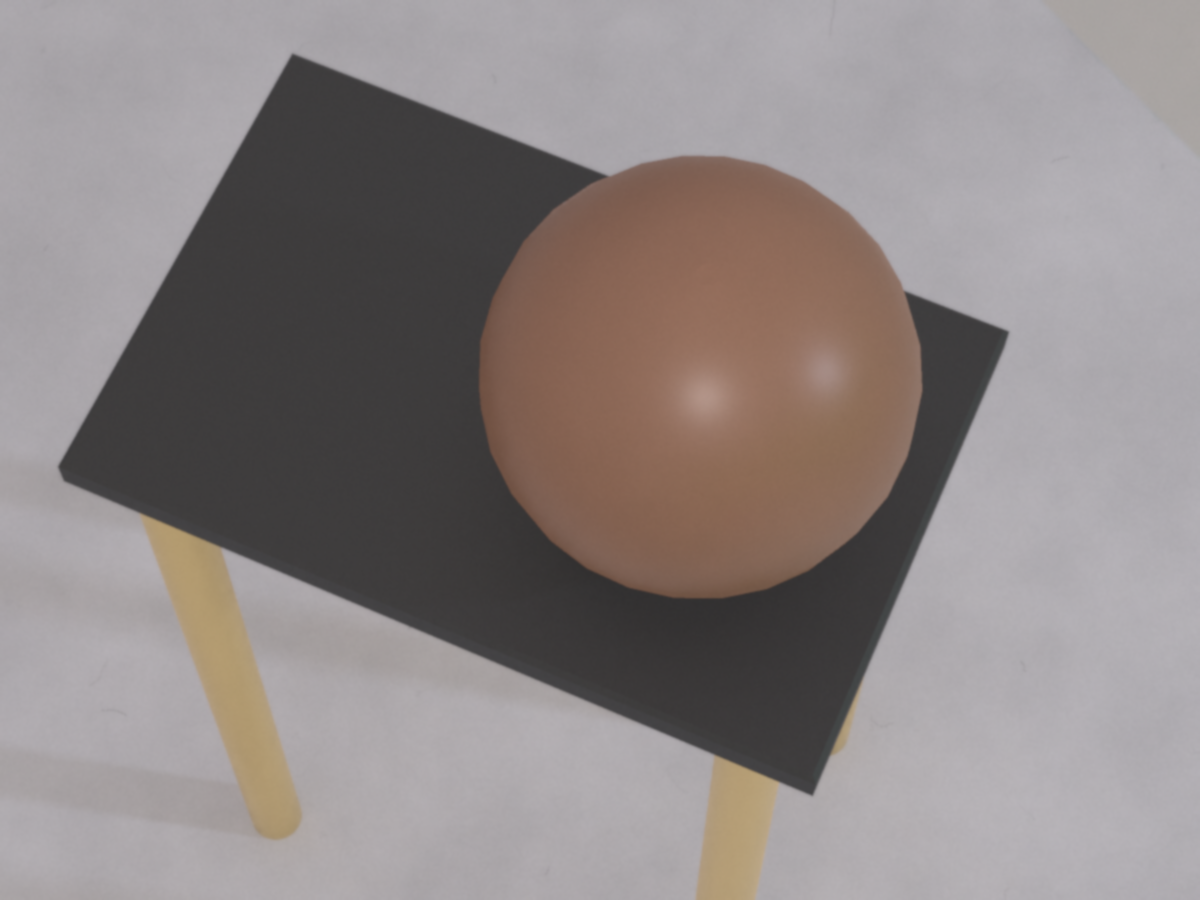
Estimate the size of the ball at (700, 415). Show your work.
True size ≈ 6.5 cm
Edges: (700, 156), (700, 597)
Size in the image = 597 - 156 = 441 px
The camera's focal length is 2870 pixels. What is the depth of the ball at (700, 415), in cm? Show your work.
Depth = focal length * true size / size in the image = 2870 * 6.5 / 441 = 42.3 cm
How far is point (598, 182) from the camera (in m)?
0.43
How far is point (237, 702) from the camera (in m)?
0.56
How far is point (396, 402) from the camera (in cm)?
46.8
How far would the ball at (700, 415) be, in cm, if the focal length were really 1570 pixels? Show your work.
Depth = focal length * true size / size in the image = 1570 * 6.5 / 441 = 23.1 cm
